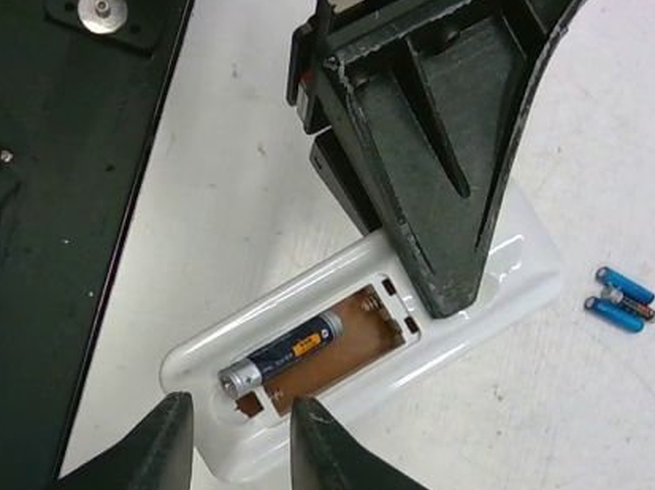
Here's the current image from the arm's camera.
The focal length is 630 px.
Q: which way to nudge the arm for the battery at (x=316, y=332), left or right
Format: JSON
A: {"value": "right"}
Q: would 0.74in of forward travel leave the gripper short of the battery at (x=316, y=332)
Format: JSON
A: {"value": true}
